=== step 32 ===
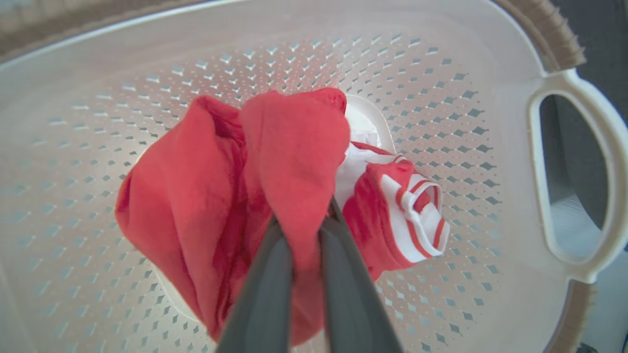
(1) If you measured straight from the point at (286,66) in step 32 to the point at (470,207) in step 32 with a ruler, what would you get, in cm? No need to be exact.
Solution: ~17 centimetres
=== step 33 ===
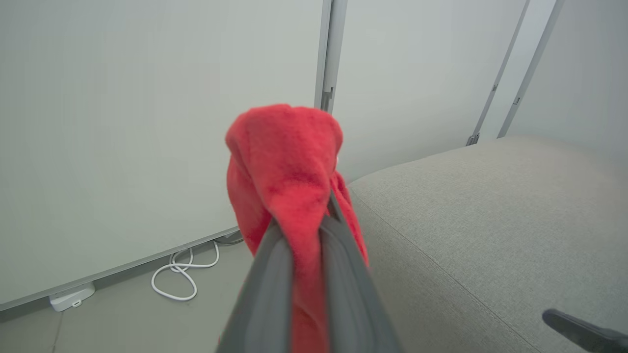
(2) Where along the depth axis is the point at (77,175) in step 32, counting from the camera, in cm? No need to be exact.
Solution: ~13 centimetres
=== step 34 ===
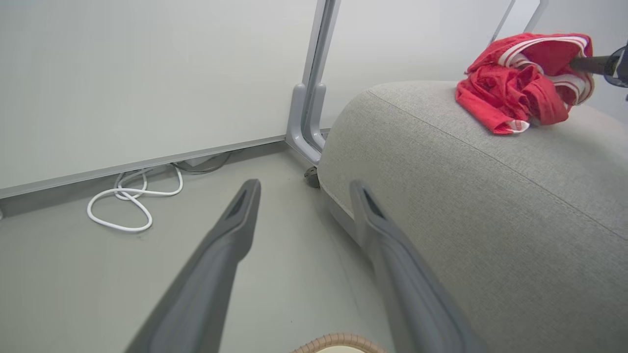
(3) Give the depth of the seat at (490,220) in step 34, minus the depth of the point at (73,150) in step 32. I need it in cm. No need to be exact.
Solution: 16 centimetres
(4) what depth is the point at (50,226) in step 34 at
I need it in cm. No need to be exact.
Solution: ~44 centimetres
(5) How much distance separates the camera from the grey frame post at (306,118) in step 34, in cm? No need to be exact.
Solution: ~75 centimetres
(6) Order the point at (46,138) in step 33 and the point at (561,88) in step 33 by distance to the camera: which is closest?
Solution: The point at (46,138) in step 33
